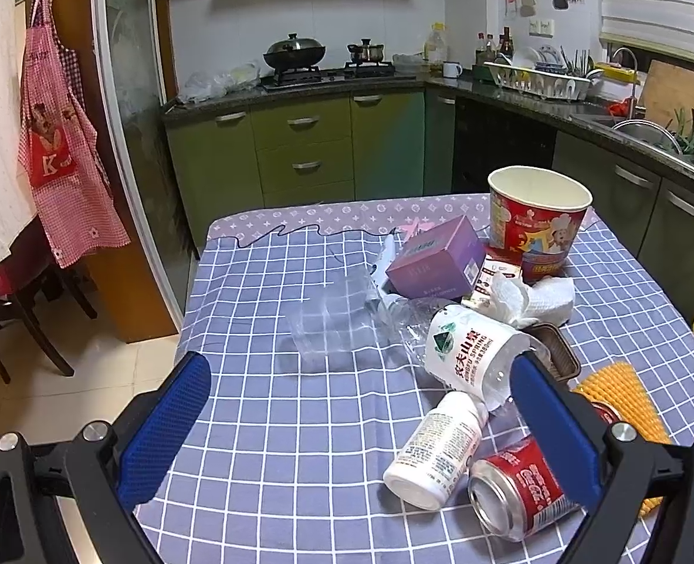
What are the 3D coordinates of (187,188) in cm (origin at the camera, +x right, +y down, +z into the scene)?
(-75.6, -42.7, 154.5)

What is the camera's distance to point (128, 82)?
94.3 centimetres

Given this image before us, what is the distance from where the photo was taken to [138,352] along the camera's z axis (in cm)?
129.7

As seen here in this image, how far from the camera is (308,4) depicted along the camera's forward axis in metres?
1.605

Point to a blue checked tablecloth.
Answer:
[269,435]

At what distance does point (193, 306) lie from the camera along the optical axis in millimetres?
419

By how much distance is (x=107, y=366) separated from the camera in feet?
4.045

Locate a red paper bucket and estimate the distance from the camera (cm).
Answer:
[539,220], 34.8 cm

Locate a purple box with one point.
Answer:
(436, 256)

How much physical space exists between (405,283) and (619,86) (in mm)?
1472

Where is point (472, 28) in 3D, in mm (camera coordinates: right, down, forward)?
(727, -1466, 1630)

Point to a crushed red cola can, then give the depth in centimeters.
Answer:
(518,485), 16.4 centimeters

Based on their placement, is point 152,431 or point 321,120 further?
point 321,120

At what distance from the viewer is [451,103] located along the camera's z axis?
55.45 inches

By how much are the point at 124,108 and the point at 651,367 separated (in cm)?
138.7

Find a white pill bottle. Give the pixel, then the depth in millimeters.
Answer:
(436, 449), 209 millimeters

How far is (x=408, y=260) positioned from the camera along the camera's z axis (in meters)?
0.357

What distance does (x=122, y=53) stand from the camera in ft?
2.850

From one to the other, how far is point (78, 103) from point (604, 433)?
1.190m

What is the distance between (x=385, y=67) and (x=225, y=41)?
918 mm

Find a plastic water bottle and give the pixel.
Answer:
(471, 350)

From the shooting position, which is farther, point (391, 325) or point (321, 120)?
point (321, 120)

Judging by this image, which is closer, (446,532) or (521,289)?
(446,532)
